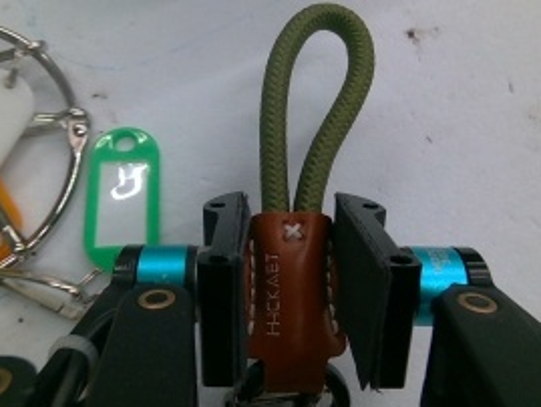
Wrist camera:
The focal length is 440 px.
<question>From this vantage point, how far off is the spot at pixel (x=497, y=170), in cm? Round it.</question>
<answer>~15 cm</answer>
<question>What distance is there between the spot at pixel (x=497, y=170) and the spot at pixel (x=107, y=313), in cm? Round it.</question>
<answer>~13 cm</answer>
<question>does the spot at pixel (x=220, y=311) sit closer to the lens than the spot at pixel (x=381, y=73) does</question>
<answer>yes</answer>
